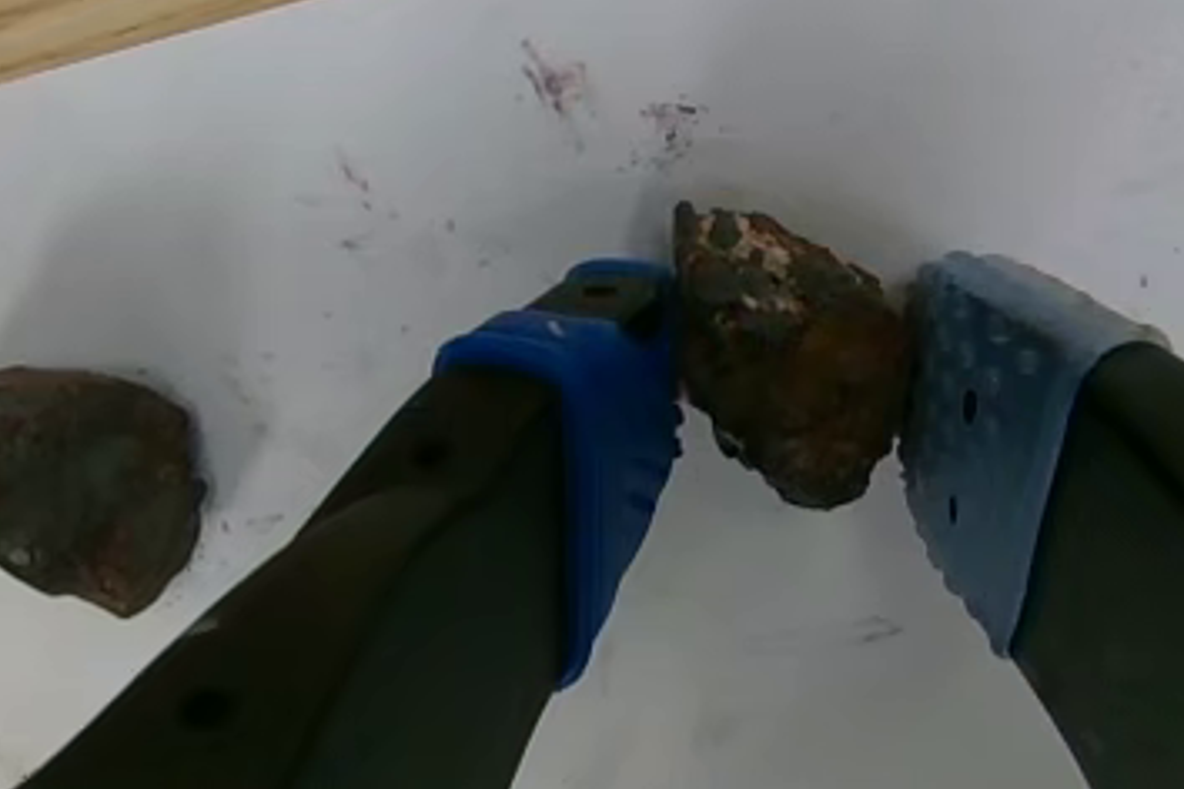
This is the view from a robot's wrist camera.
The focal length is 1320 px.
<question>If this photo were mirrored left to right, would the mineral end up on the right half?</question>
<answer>no</answer>
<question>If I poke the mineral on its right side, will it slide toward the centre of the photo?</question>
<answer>yes</answer>
